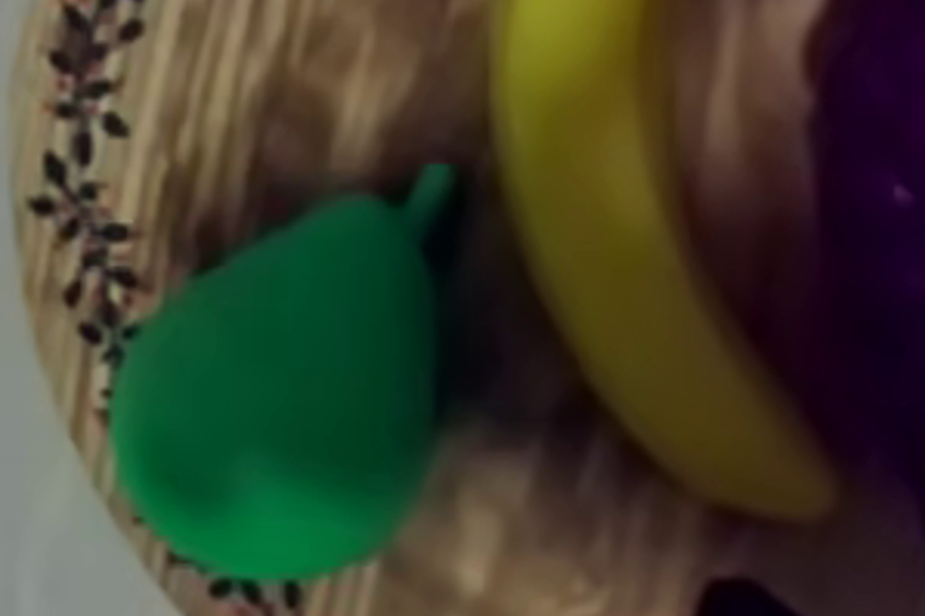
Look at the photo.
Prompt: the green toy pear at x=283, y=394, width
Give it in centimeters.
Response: About 6.2 centimeters

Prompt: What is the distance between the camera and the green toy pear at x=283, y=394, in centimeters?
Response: About 22.3 centimeters

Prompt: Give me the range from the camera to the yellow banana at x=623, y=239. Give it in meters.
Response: About 0.213 meters

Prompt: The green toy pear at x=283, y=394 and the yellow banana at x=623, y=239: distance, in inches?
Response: About 2.7 inches

